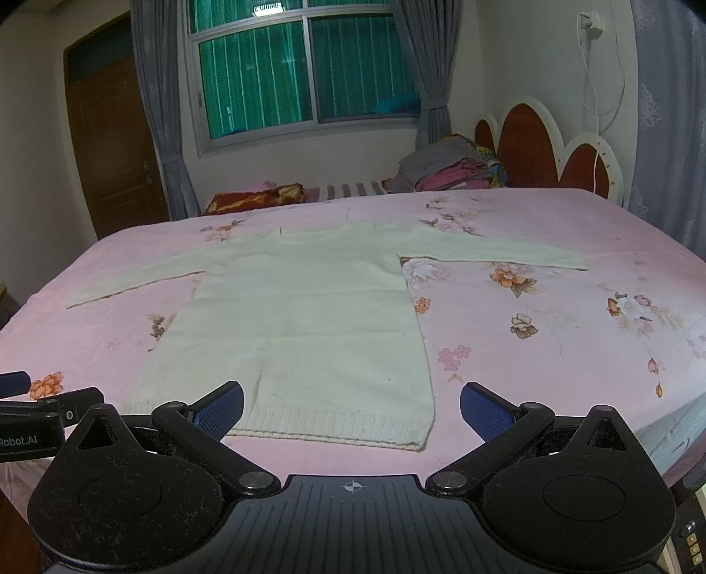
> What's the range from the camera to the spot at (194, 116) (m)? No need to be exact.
Around 1.83 meters.
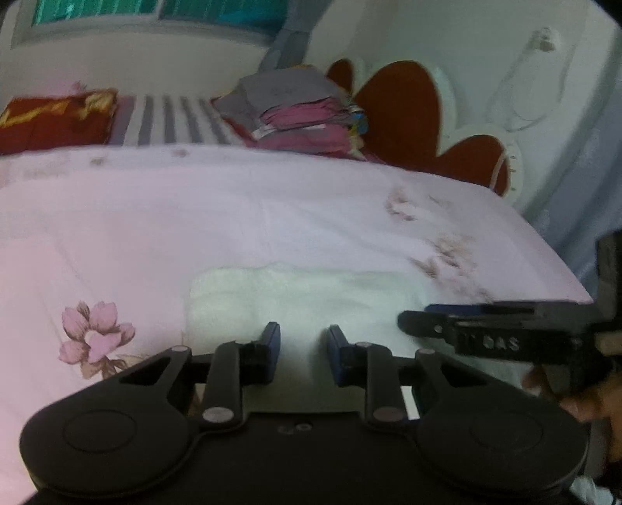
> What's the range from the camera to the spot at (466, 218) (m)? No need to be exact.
Around 0.50 meters.
